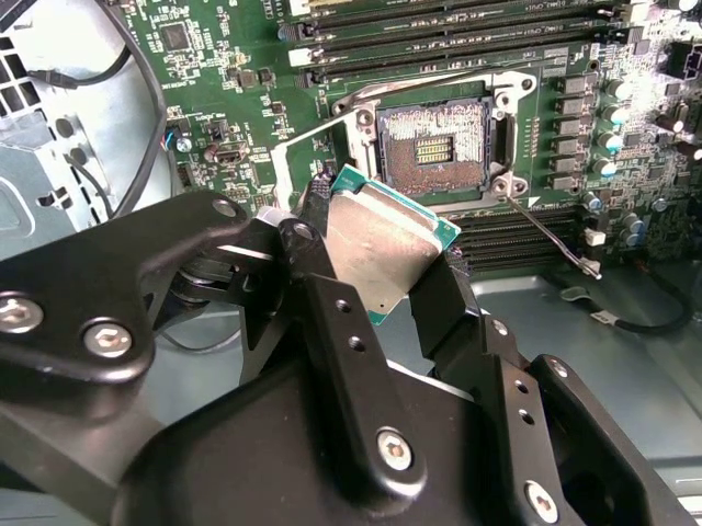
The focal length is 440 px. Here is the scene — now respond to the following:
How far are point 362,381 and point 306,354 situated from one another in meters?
0.01

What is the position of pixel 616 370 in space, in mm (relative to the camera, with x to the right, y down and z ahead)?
(133, 55, 215)

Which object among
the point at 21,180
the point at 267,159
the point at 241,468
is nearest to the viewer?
the point at 241,468

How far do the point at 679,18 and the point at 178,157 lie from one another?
25.7cm

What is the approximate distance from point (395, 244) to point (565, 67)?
0.469 ft

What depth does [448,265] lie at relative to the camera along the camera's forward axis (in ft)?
0.46

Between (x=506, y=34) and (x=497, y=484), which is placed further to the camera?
(x=506, y=34)

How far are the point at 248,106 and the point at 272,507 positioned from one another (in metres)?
0.21

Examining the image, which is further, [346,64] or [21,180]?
[346,64]

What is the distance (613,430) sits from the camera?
9.4 centimetres

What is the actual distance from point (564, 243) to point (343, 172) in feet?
0.60

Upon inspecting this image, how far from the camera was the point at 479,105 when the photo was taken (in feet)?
0.72

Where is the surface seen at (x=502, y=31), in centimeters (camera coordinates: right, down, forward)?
(7.2, -10.8, 20.2)

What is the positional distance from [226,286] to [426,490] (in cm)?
6.9

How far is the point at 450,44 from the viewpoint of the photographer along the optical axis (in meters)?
0.20

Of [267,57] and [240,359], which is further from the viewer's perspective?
[240,359]

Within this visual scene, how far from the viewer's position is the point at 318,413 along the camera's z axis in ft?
0.23

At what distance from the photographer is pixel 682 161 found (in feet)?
0.77

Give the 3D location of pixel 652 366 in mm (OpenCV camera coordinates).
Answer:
(150, 52, 212)

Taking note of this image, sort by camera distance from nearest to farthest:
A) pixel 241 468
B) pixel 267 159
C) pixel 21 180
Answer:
1. pixel 241 468
2. pixel 21 180
3. pixel 267 159

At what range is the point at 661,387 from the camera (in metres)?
0.20

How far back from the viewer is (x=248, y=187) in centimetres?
24.9

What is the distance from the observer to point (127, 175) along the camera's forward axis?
0.854ft
